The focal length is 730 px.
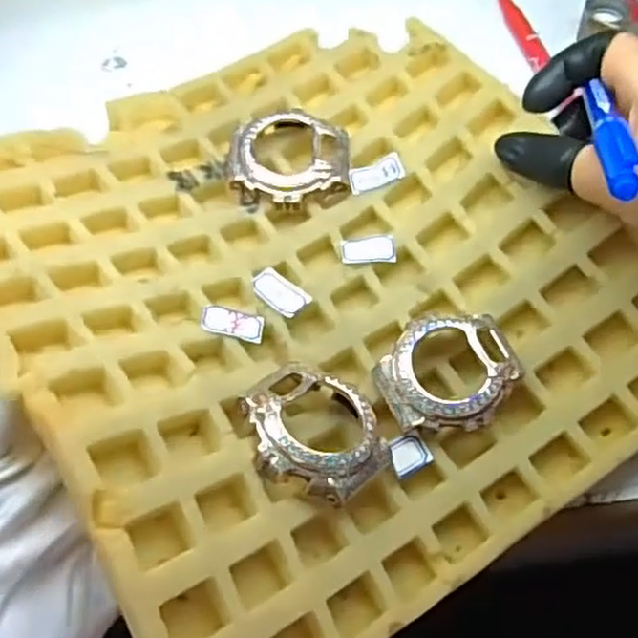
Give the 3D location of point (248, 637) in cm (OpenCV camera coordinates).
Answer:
(-2.1, 9.8, 22.4)

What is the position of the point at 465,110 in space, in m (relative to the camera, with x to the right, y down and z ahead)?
(0.068, -0.095, 0.336)

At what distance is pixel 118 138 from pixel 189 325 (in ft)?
0.364

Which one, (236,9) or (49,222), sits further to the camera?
(236,9)

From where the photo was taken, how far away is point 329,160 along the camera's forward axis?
334 mm

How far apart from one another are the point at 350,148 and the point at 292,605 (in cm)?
20.7

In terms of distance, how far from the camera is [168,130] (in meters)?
0.353

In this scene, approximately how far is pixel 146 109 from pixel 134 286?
110mm

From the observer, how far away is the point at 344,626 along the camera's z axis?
9.77 inches

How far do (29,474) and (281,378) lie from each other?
9.4 centimetres

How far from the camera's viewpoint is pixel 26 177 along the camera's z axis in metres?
0.319

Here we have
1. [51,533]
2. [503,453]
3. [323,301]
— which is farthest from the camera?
[323,301]

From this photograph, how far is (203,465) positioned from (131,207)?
12.7 cm

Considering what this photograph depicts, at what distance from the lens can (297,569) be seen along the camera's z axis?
9.52 inches

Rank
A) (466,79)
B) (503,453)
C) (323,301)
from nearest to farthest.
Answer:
(503,453) → (323,301) → (466,79)

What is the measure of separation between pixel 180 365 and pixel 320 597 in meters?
0.096

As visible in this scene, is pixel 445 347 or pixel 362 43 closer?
pixel 445 347

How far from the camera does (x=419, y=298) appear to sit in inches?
12.27

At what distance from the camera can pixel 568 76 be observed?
1.000ft

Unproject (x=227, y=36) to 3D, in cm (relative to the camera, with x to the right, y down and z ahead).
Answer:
(-4.9, -15.3, 40.6)

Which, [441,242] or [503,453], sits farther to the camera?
[441,242]

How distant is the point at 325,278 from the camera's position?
0.319 meters

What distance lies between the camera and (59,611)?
24.5 cm
